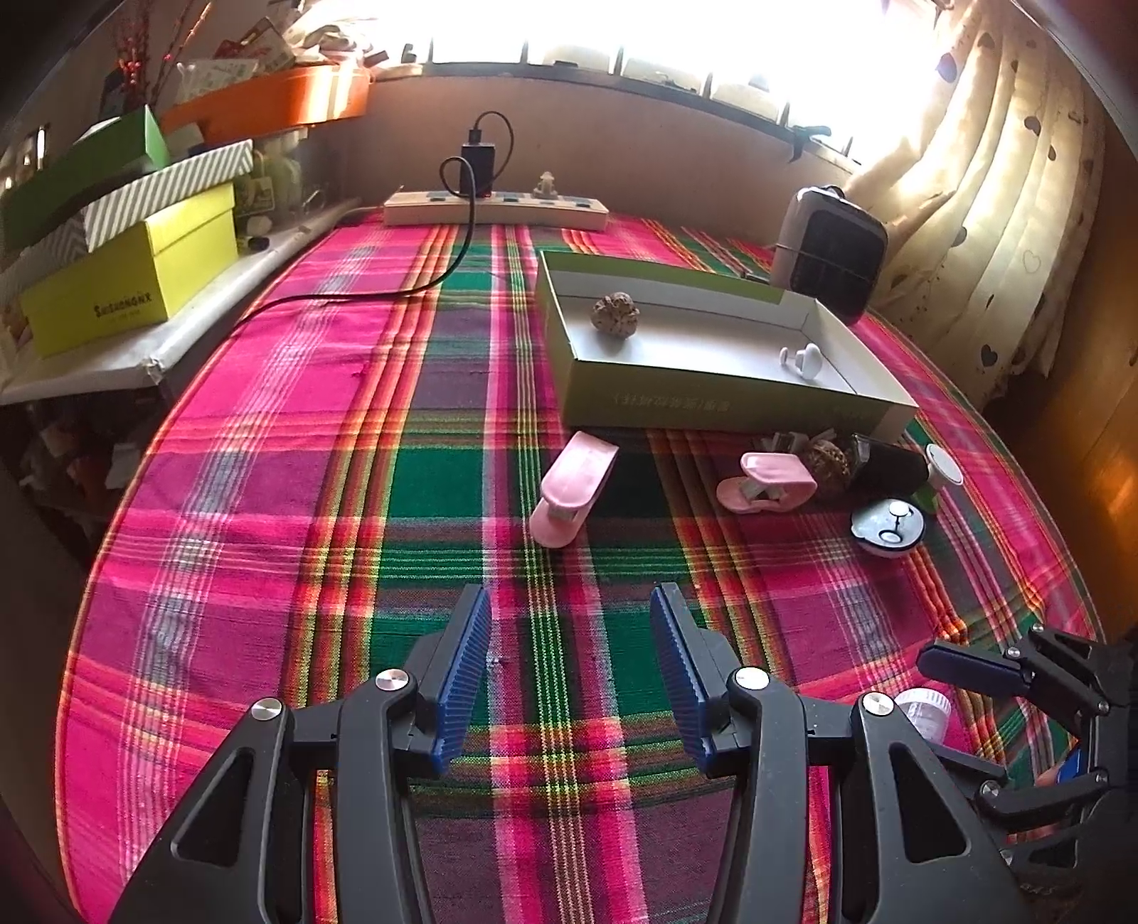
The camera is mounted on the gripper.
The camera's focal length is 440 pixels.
Turning the picture 90 degrees clockwise into portrait, which half would hold the white knob at [804, 361], the top or bottom?
Bottom.

Is the x-value of the pink clip at [570, 491] larger than that of the white knob at [804, 361] in the image?
No.

First claim: the pink clip at [570, 491] is not nearer the camera than the walnut at [616, 315]. Second claim: the walnut at [616, 315] is not nearer the camera than the pink clip at [570, 491]. Which is accurate, the first claim or the second claim?
The second claim.

